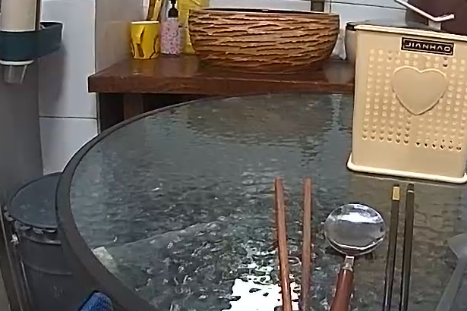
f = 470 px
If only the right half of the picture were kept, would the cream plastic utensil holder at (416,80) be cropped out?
No
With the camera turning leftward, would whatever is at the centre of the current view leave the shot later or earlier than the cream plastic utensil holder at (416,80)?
Later
